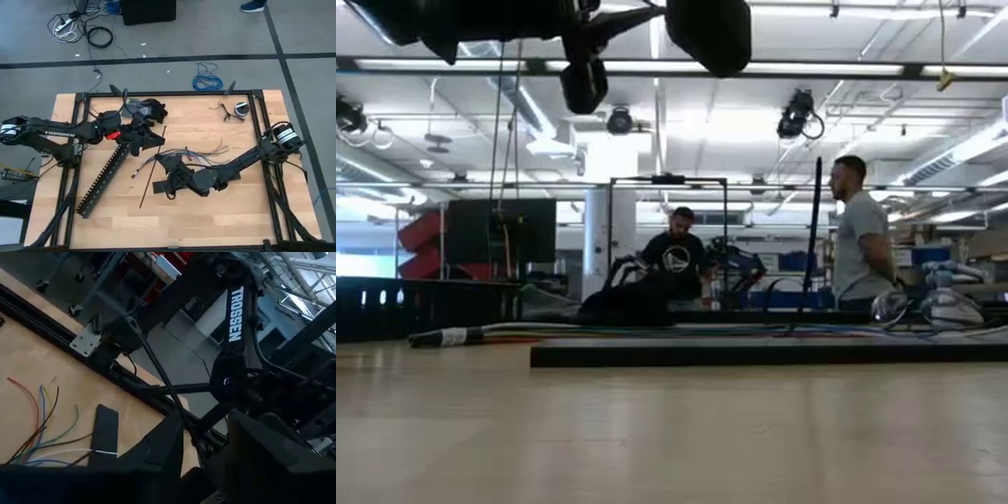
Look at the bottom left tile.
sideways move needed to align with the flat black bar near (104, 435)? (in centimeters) left 17.4 centimeters
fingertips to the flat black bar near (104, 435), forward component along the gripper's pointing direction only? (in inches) ~11.4 inches
